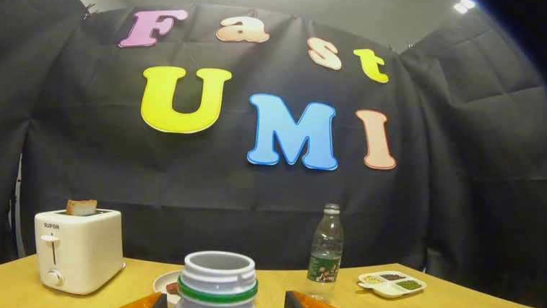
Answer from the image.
From where the picture was taken, the white toaster seen at (78,250) is about 24.5 centimeters away.
In the comparison between the surface at (384,195) and the surface at (157,89), the closer to the camera is the surface at (157,89).
The distance between the lens and the surface at (363,287) is 41.7 centimeters.
From the lens, the surface at (385,191) is about 88.6 centimeters away.
The distance from the camera to the surface at (120,72) is 70.0 centimeters.
From the viewpoint of this photo, the surface at (254,141) is 77.3 centimeters away.
The surface at (357,294) is at a depth of 38.3 centimeters.
The white toaster seen at (78,250) and the surface at (120,72) sit about 74.2 centimeters from each other.
